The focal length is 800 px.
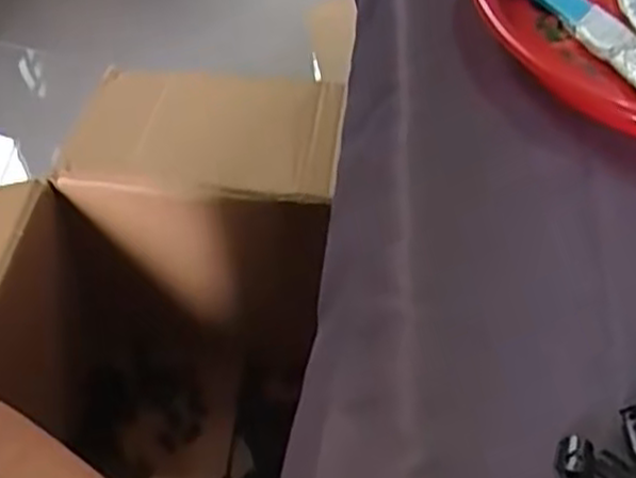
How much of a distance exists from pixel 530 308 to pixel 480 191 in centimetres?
6.7

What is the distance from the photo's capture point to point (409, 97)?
46.1 cm

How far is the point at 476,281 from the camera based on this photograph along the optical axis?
36.4 cm

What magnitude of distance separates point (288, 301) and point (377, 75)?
0.337 m

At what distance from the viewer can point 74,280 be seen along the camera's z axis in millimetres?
811

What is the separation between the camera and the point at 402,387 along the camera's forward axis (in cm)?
34.4

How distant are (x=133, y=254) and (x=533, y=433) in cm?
52.9

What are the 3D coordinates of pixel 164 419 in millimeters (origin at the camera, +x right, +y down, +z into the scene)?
(-173, 202, 908)

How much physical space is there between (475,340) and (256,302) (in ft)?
1.558

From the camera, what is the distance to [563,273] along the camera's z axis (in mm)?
368

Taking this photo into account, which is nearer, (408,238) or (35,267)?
(408,238)

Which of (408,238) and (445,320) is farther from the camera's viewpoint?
(408,238)

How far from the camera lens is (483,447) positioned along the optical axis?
1.060 feet

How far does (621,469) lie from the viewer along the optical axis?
315mm

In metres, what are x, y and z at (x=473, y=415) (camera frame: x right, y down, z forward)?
(0.061, 0.069, 0.331)

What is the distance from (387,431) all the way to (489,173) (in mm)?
142

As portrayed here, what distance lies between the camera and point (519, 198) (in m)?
0.395

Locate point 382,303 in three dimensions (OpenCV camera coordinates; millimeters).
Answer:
(30, 29, 379)

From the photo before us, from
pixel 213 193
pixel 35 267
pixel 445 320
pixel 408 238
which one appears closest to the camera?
pixel 445 320

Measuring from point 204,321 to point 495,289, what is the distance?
521 millimetres

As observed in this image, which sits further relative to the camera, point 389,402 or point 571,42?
point 571,42

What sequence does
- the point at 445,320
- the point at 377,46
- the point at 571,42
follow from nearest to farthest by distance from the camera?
1. the point at 445,320
2. the point at 571,42
3. the point at 377,46

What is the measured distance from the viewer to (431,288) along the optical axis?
367mm
